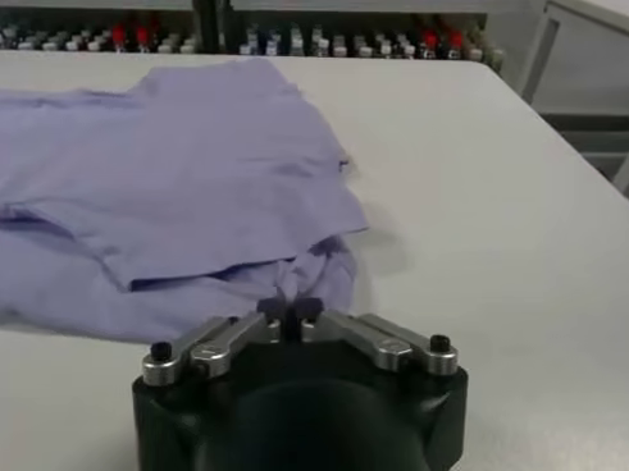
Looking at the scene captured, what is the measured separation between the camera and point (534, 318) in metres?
0.240

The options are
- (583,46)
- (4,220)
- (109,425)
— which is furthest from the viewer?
(583,46)

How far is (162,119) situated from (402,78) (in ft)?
0.972

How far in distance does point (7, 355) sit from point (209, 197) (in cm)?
15.6

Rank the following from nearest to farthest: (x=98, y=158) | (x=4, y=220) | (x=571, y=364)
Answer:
(x=571, y=364), (x=4, y=220), (x=98, y=158)

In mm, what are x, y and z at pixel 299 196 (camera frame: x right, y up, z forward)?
(-11, 28, 307)

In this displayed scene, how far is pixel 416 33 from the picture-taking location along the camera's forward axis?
4.706 ft

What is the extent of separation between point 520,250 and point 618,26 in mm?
876

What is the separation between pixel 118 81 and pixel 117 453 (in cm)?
45.0

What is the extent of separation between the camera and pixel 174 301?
0.735 ft

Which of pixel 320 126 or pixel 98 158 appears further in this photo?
pixel 320 126

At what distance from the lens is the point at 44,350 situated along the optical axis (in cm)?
20.8

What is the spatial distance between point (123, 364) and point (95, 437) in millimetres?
37

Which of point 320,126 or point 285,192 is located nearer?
point 285,192

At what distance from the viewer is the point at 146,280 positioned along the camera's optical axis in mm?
237

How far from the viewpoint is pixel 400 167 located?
0.367 m

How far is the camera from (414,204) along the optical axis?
0.324 meters

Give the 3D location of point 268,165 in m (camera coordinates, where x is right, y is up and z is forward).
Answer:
(-0.038, 0.057, 0.346)

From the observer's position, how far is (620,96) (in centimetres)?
218.1

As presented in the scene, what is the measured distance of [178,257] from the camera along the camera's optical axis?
0.825 feet

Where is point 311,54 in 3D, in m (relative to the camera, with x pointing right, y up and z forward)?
(-0.009, 0.573, 1.348)

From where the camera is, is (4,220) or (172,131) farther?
(172,131)

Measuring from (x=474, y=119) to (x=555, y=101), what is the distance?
2.102 m
